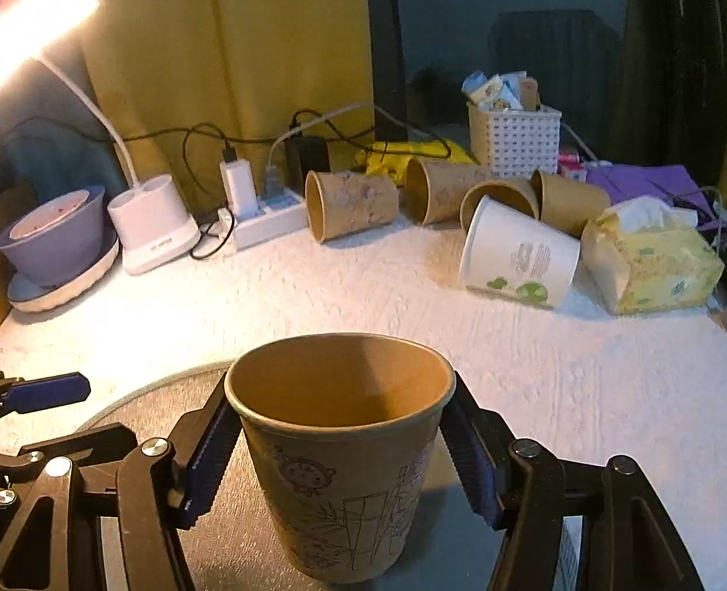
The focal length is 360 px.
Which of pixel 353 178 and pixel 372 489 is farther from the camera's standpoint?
pixel 353 178

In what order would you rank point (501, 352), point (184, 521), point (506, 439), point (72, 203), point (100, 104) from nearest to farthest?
1. point (184, 521)
2. point (506, 439)
3. point (501, 352)
4. point (100, 104)
5. point (72, 203)

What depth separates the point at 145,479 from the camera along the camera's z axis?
6.0 cm

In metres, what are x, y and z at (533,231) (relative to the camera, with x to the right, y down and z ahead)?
(0.121, -0.044, 0.232)

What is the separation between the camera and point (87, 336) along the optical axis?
10.38 inches

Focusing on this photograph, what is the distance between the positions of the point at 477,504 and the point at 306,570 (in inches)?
3.13

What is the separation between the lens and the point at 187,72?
32.1cm

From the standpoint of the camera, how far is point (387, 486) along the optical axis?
0.288ft

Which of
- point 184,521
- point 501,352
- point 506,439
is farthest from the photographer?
point 501,352

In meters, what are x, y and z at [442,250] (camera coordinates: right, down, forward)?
(0.075, -0.042, 0.332)

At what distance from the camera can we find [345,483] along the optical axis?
83 mm

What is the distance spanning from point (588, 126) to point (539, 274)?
0.721 meters

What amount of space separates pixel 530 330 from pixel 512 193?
11.9cm

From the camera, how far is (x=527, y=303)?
0.849 ft

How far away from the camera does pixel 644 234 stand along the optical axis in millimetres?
218

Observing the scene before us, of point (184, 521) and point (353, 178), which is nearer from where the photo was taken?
point (184, 521)

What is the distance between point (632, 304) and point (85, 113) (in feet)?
1.932

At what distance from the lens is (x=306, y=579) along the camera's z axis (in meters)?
0.122

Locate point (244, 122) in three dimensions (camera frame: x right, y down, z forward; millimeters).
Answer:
(-136, -202, 366)

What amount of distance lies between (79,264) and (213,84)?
26.6 cm

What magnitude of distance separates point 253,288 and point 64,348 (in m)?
0.204

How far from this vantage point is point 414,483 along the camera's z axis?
0.316 feet

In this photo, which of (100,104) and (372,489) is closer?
(372,489)
